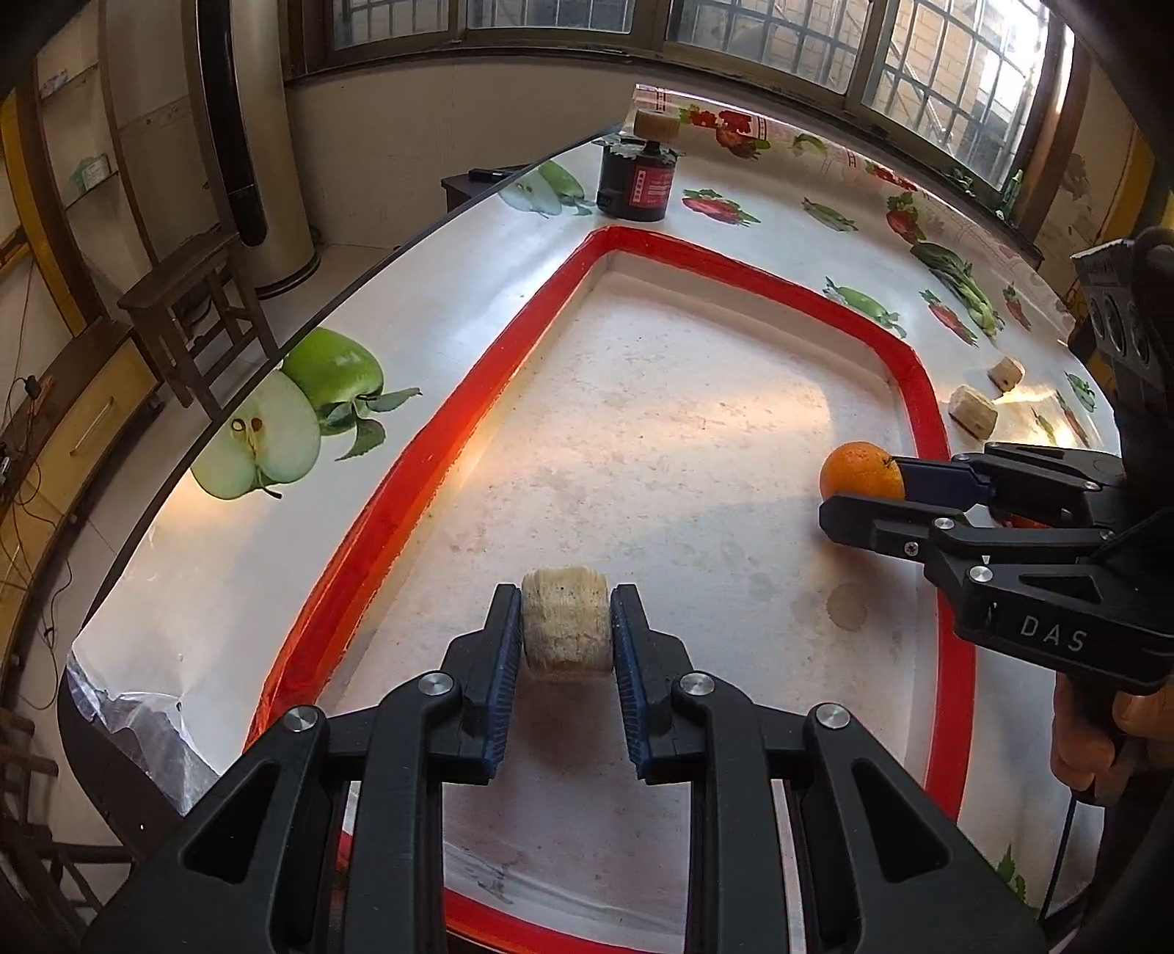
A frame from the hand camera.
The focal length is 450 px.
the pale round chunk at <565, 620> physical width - 2.2 cm.
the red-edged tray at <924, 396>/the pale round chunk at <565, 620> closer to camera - The pale round chunk.
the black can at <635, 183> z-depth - 28.3 cm.
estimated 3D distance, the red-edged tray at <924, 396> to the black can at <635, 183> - 24.8 cm.
